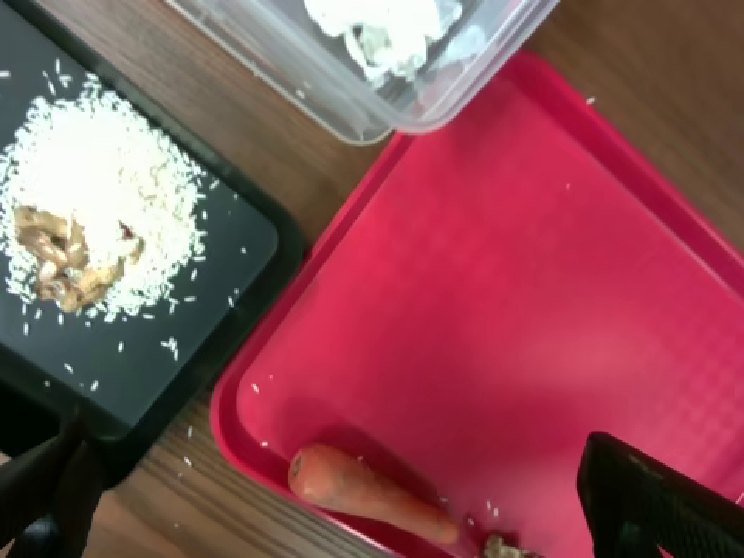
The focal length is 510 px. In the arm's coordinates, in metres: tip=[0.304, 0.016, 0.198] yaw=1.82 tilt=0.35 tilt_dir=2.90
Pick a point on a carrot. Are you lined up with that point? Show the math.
Carrot: pixel (332, 481)
Going straight down, the gripper lands at: (276, 285)
Offset right in the image ~ 0.030 m
Offset up in the image ~ -0.112 m
Image right, in the arm's axes = (cos(yaw), sin(yaw)) = (cos(1.82), sin(1.82)) = (-0.247, 0.969)
Image up, in the arm's axes = (-sin(yaw), cos(yaw)) = (-0.969, -0.247)
Move = offset right * image right + offset up * image up = 0.030 * (-0.247, 0.969) + (-0.112) * (-0.969, -0.247) = (0.101, 0.057) m
Goal = tip + move = (0.304, 0.016) + (0.101, 0.057) = (0.405, 0.073) m
Length of the move = sqrt(0.101**2 + 0.057**2) = 0.116 m
Lined up (within 0.02 m)? 0.116 >= 0.02, so no
